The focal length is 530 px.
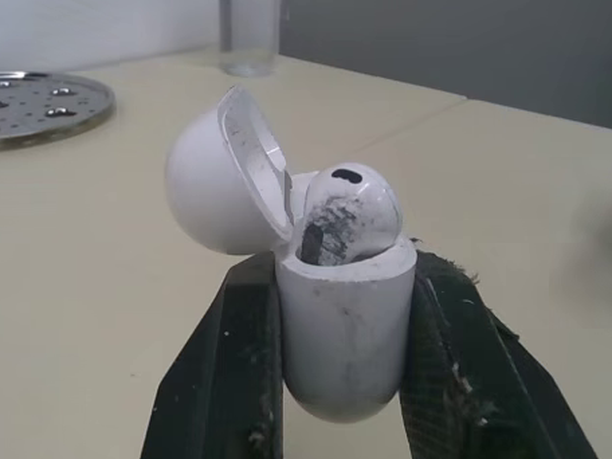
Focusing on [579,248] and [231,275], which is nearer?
[231,275]

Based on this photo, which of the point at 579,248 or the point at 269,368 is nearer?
the point at 269,368

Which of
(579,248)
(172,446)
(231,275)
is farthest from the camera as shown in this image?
(579,248)

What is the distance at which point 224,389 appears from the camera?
6.2 cm

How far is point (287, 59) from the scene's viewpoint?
73.9cm

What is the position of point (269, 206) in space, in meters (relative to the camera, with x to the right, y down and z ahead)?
(-0.005, -0.003, 0.075)

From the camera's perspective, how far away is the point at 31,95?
19.01 inches

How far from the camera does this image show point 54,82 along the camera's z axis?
0.521 metres

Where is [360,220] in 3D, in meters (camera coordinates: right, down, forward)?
(0.007, -0.001, 0.073)

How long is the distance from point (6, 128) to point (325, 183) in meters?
0.422

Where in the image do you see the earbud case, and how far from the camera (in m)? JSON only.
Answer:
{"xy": [345, 336], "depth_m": 0.073}

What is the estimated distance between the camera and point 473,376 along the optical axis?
0.063m

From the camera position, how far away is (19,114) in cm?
43.9

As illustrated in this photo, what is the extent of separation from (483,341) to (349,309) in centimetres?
1.7

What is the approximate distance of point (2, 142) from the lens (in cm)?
39.7

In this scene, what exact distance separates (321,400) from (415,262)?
2.5cm

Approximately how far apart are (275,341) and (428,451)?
25mm

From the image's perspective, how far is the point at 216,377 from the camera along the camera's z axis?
0.063 metres
